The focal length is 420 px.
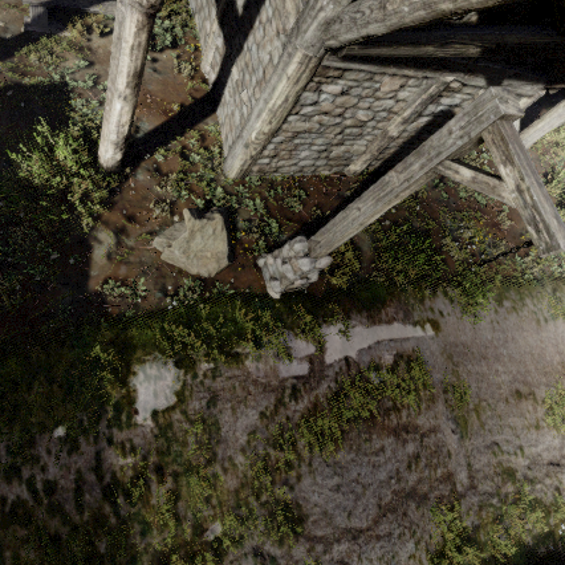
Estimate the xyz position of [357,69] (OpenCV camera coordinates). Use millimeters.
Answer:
(1079, -3121, 6002)

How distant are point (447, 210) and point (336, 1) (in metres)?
6.01

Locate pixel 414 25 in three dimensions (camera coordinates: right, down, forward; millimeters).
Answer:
(1311, -2581, 4114)

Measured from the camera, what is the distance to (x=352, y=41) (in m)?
4.95

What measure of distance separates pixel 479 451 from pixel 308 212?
5.27 meters

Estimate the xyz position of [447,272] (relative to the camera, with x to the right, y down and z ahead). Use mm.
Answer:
(3460, -262, 9139)

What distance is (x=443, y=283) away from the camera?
890 centimetres

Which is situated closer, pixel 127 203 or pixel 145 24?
pixel 145 24

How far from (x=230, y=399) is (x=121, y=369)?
1703mm

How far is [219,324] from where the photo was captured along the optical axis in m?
7.05

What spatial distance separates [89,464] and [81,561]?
1.10 m

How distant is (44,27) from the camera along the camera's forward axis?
26.7ft

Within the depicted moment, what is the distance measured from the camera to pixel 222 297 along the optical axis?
23.8 ft

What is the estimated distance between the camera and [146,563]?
5762mm

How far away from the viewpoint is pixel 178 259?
7075mm

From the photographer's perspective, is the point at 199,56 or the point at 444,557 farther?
the point at 199,56

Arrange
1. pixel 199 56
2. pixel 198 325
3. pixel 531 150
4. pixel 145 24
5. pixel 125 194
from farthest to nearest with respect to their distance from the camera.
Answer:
pixel 531 150 > pixel 199 56 > pixel 125 194 > pixel 198 325 > pixel 145 24

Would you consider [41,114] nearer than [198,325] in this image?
No

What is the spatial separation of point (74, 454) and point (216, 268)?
134 inches

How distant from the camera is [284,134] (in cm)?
720

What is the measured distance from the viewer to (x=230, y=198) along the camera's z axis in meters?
7.97

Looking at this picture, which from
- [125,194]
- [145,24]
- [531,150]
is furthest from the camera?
[531,150]

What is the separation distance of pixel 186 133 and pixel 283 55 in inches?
123
